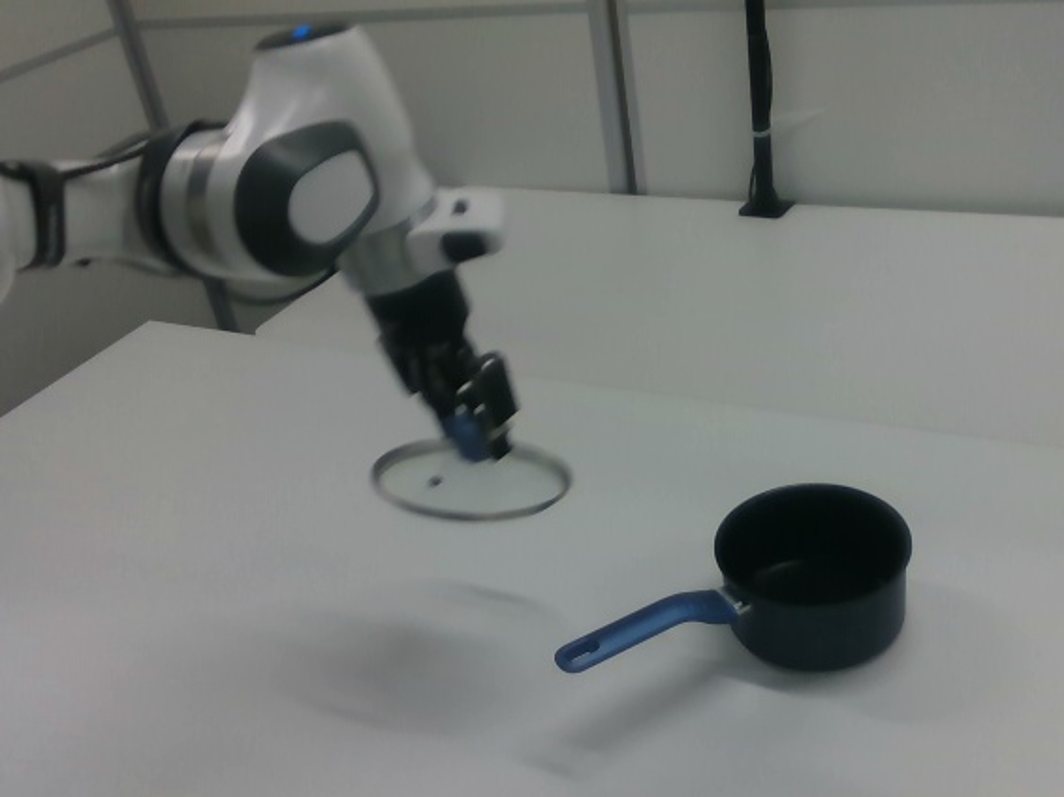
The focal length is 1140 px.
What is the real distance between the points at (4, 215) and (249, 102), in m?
0.208
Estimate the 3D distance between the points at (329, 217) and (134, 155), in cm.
14.7
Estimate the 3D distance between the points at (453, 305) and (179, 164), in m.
0.221
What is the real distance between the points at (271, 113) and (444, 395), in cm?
30.8
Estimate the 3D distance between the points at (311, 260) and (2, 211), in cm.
20.2
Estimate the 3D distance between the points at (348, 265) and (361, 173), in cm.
9.3
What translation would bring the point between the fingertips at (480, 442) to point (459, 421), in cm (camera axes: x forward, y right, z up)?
1.8, -2.0, 1.8
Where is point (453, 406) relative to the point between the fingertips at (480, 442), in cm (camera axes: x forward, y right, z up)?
0.9, -2.4, 3.1
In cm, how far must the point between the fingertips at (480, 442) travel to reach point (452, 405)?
4.1
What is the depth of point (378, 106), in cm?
77.3
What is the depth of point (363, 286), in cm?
83.4
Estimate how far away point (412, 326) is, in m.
0.857
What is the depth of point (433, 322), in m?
0.860
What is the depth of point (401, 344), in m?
0.870
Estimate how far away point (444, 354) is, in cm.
88.5
